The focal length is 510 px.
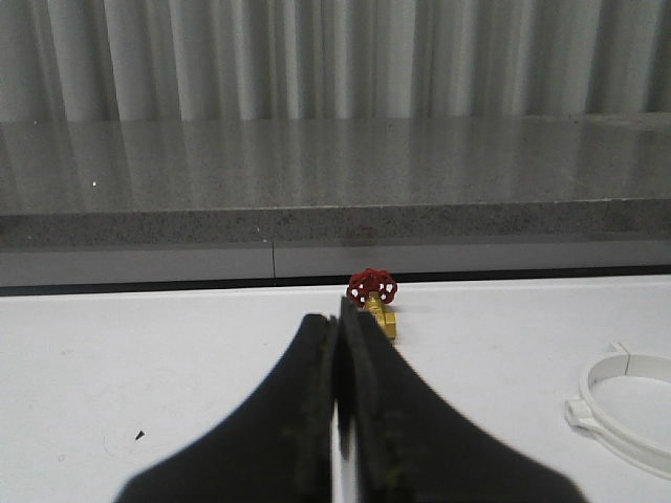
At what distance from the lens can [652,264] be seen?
23.81 inches

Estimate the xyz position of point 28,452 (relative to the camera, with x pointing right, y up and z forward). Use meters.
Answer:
(-0.217, -0.158, 0.365)

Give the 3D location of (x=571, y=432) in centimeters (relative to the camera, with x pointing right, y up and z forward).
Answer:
(17.0, -14.7, 37.4)

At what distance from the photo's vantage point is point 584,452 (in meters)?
0.36

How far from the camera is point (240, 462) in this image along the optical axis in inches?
2.45

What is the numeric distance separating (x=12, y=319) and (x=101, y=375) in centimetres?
16.9

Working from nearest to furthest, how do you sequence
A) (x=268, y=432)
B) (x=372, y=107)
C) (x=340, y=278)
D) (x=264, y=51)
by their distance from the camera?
1. (x=268, y=432)
2. (x=340, y=278)
3. (x=264, y=51)
4. (x=372, y=107)

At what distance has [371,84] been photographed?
1079 mm

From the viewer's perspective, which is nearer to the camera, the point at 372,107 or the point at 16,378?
the point at 16,378

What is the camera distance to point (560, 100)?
109.9cm

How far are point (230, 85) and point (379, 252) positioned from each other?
0.62 meters

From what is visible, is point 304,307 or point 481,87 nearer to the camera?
point 304,307

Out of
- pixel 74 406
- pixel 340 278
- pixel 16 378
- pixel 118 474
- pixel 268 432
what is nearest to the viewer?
pixel 268 432

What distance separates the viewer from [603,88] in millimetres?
1106

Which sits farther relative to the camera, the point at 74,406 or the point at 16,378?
the point at 16,378

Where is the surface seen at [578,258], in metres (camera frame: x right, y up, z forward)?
(0.279, -0.035, 0.598)

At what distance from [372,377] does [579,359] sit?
431 millimetres

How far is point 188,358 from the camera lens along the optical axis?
46.7 cm

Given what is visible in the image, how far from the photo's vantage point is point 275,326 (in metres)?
0.52

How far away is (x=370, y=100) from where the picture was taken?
109.1 centimetres

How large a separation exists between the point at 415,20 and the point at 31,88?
796 millimetres

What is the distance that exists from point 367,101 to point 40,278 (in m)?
0.72

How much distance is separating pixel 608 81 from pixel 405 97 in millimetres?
439
